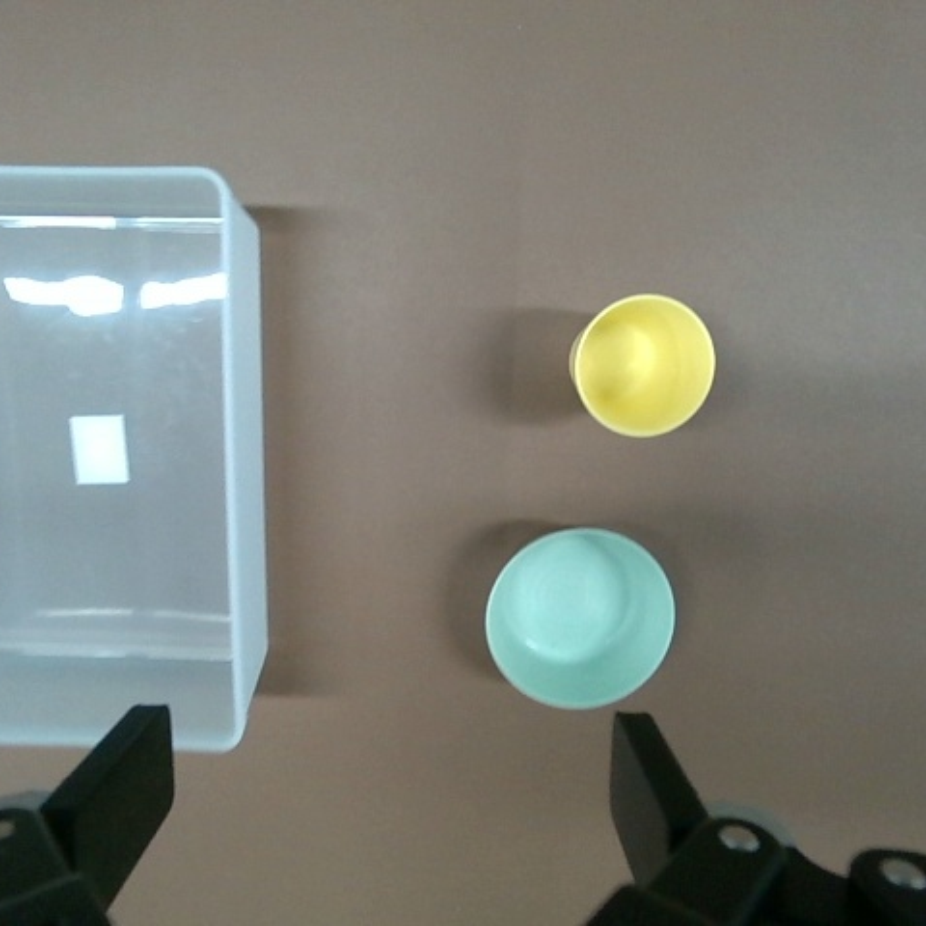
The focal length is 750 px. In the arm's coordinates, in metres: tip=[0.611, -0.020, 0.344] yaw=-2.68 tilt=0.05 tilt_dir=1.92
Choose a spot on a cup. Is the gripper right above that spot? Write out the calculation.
Cup: at (641, 357)
Where the gripper would land: (428, 492)
Offset right in the picture ≈ 0.140 m
Offset up in the picture ≈ 0.087 m
Picture right, in the arm's axes = (cos(yaw), sin(yaw)) = (cos(-2.68), sin(-2.68)) = (-0.895, -0.445)
Picture up, in the arm's axes = (-sin(yaw), cos(yaw)) = (0.445, -0.895)
Move = offset right · picture right + offset up · picture up = 0.140 · (-0.895, -0.445) + 0.087 · (0.445, -0.895) = (-0.087, -0.140) m
Goal = tip + move = (0.611, -0.020) + (-0.087, -0.140) = (0.524, -0.160) m
Distance to move = √((-0.087)² + (-0.140)²) = 0.165 m
Lined up (within 0.02 m)? 0.165 ≥ 0.02, so no
